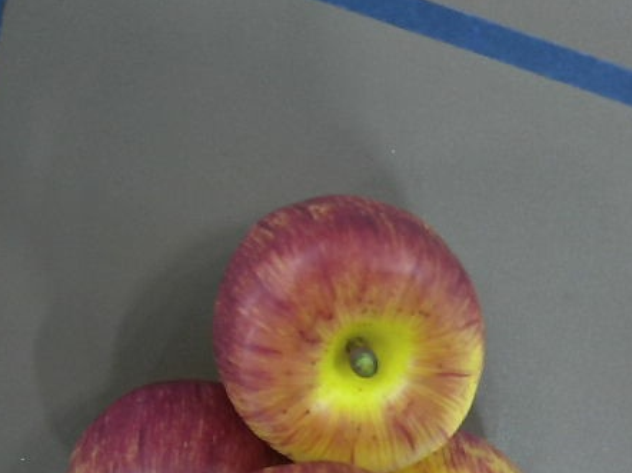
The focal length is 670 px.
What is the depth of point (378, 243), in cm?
14.9
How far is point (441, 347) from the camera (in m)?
0.152
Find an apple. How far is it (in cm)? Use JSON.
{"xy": [349, 326], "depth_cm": 15.1}
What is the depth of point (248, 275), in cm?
15.5
